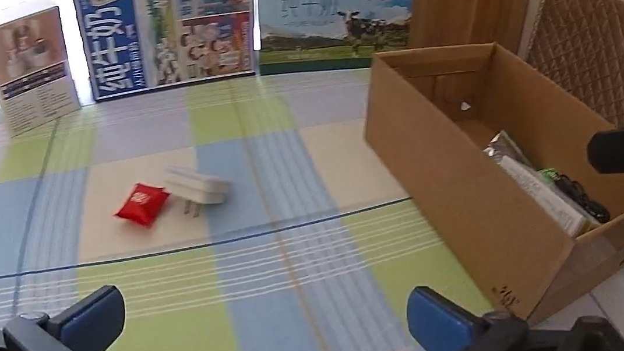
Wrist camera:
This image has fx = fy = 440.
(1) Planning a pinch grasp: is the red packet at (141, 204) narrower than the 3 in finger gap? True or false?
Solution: true
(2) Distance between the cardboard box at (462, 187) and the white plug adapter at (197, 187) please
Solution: 26.7 cm
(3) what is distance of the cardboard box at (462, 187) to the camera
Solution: 39.0 cm
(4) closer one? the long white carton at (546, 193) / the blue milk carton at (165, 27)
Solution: the long white carton
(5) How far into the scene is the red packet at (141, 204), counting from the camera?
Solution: 46.3 cm
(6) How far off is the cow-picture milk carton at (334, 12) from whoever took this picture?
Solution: 67.7 cm
